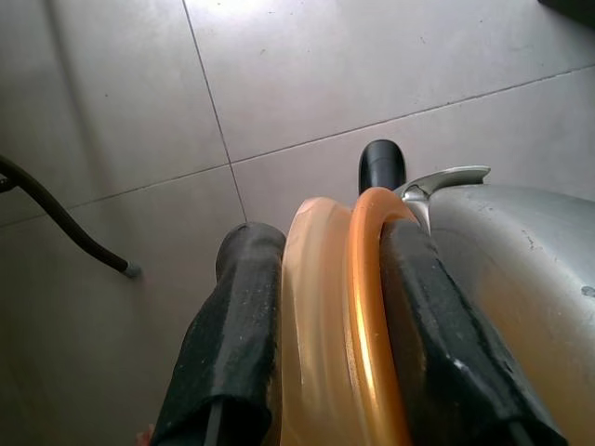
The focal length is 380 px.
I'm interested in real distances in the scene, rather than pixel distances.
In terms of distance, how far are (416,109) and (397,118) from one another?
0.033m

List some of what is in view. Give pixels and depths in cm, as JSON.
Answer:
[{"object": "tiled floor", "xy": [353, 65], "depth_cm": 59.4}, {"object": "orange-rimmed translucent lid", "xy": [339, 317], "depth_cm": 7.8}]

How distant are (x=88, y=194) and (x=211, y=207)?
22.9cm

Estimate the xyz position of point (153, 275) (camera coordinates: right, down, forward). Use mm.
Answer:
(-275, 103, 694)

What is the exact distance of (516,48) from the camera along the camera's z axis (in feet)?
1.853

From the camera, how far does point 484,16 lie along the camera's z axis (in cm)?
56.2

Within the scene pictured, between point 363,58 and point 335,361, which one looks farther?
point 363,58

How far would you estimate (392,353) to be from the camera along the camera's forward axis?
0.071 meters

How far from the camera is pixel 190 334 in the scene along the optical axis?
2.54 inches

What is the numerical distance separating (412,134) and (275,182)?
23.6cm

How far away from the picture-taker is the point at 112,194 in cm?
67.4

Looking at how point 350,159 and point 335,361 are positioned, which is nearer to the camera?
point 335,361

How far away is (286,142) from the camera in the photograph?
2.059 feet

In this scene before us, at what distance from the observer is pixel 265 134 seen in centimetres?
62.9

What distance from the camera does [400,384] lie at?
6.8cm

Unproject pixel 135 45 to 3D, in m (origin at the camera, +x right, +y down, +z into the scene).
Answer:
(-0.279, -0.289, 0.623)

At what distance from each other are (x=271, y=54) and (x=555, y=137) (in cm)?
46.1
